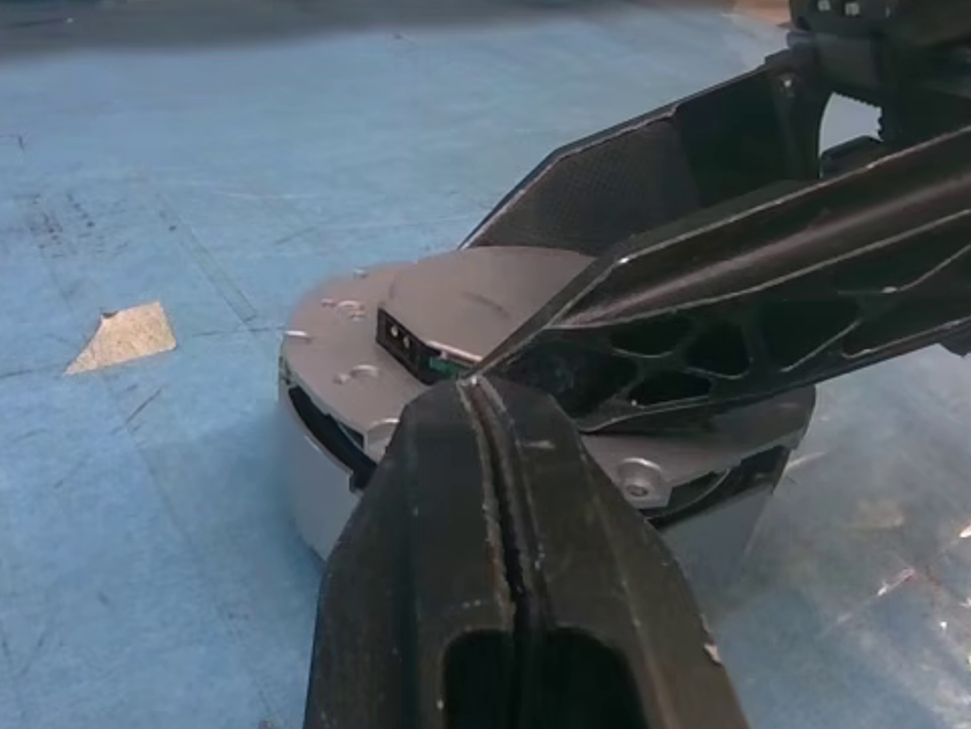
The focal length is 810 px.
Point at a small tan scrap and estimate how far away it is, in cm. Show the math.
Location: (126, 334)
Opposite edges: (83, 347), (171, 323)
Size in pixels = √((171 - 83)² + (347 - 323)²) = 91 px
Actual size ≈ 2.3 cm
Distance = focal length · actual size / size in pixels = 810 · 2.3 / 91 = 20.5 cm
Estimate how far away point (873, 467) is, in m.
0.179
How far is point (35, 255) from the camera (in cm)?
24.4
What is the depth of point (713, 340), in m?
0.101
